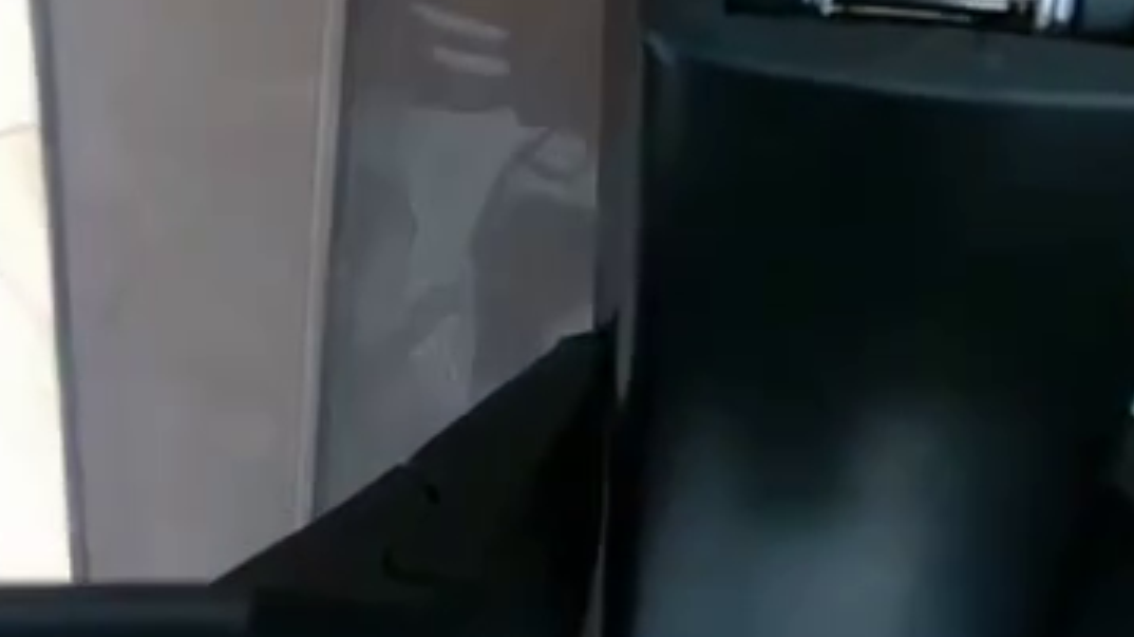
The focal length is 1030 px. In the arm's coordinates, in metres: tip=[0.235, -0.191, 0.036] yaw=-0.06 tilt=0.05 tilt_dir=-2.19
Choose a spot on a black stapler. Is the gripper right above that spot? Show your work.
Black stapler: pixel (920, 163)
Spot straight below the gripper: (766, 372)
Offset right in the picture ≈ 0.004 m
Offset up in the picture ≈ 0.039 m
Picture right, in the arm's axes = (cos(yaw), sin(yaw)) = (cos(-0.06), sin(-0.06)) = (0.998, -0.060)
Picture up, in the arm's axes = (-sin(yaw), cos(yaw)) = (0.060, 0.998)
Move = offset right · picture right + offset up · picture up = 0.004 · (0.998, -0.060) + 0.039 · (0.060, 0.998) = (0.006, 0.039) m
Goal = tip + move = (0.235, -0.191) + (0.006, 0.039) = (0.241, -0.152) m
Distance to move = √(0.006² + 0.039²) = 0.039 m
Lined up (within 0.02 m)? 0.039 ≥ 0.02, so no
